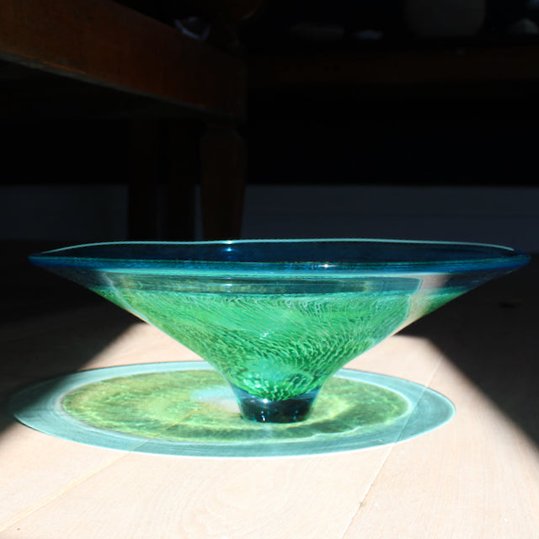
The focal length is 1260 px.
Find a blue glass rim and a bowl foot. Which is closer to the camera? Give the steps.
Blue glass rim: pixel (285, 255), depth ~ 84.3 cm
Bowl foot: pixel (274, 407), depth ~ 71.6 cm
Depths: 71.6 < 84.3
Closer to the camera: bowl foot
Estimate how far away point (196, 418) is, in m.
0.725
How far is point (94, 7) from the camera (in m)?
1.064
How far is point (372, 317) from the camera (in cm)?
67.8
